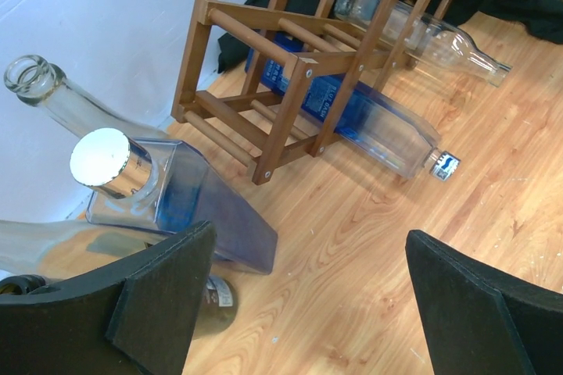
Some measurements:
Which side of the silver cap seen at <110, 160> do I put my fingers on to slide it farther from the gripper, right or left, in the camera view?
right
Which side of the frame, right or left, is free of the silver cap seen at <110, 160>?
right
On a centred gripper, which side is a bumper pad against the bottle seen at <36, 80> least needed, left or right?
right
